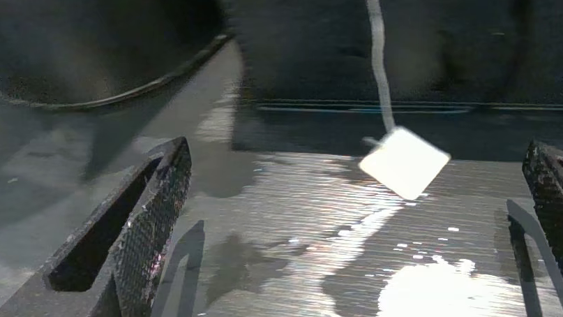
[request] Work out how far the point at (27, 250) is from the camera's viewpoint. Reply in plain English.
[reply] The camera is 15.8 cm from the point at (27, 250).
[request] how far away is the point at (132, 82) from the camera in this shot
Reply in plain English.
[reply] The camera is 17.4 cm from the point at (132, 82).
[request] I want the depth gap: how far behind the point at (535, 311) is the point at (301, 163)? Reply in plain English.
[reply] Roughly 3.5 cm.
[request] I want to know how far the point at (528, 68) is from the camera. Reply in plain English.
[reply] 13.3 cm, roughly.
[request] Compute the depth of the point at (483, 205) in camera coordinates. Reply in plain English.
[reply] Depth: 13.5 cm.
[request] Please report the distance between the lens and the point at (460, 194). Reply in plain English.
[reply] Roughly 13.8 cm.
